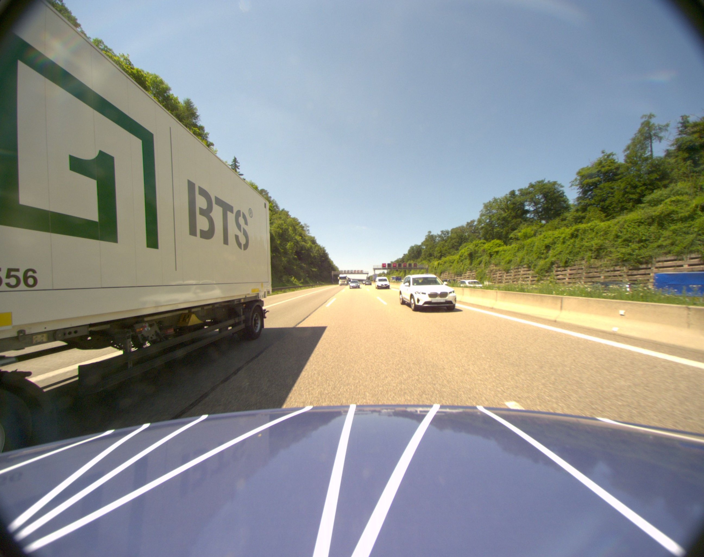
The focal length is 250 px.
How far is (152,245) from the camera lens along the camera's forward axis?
3.23 meters

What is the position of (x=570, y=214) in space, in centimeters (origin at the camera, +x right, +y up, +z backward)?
(6081, 1863, -6919)

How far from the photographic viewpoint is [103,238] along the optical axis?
2600 millimetres

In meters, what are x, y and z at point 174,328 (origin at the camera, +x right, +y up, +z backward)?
(-3.19, -0.85, -4.42)

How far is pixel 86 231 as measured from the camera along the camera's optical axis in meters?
2.45

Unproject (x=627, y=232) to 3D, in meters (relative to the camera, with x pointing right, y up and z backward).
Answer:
(30.12, 5.30, -27.16)

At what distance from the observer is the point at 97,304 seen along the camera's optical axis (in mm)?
2537

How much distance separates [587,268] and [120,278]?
141ft

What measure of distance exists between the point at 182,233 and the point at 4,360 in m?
2.35

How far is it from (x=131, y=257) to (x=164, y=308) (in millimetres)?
804

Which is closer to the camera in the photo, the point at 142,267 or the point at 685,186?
the point at 142,267

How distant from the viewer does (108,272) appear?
104 inches

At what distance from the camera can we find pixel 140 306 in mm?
3025

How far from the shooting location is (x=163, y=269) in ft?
11.2

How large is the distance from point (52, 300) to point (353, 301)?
1589 centimetres

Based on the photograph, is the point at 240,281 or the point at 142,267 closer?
the point at 142,267

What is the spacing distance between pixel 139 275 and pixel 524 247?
5393 cm

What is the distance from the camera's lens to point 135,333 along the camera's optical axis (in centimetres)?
364

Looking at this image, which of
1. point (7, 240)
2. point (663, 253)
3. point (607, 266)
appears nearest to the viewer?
point (7, 240)

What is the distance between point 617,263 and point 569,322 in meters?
31.4

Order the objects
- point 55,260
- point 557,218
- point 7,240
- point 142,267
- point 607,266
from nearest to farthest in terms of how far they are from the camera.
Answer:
point 7,240
point 55,260
point 142,267
point 607,266
point 557,218

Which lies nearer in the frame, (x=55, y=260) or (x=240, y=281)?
(x=55, y=260)

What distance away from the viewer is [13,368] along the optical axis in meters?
1.95
